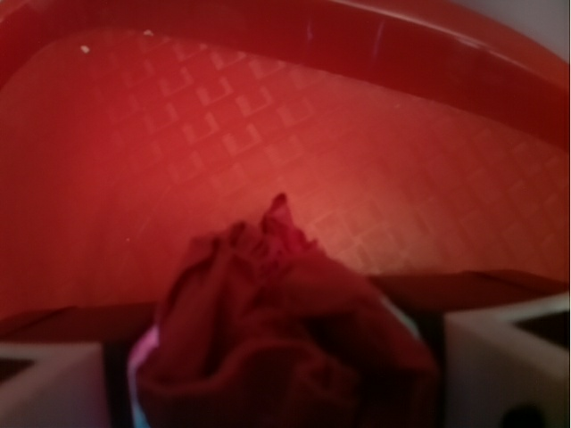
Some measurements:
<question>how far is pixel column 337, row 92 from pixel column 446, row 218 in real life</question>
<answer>~4.2 cm</answer>
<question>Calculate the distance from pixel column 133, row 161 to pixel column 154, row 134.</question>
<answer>~0.9 cm</answer>
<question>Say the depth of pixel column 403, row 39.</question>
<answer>~6.8 cm</answer>
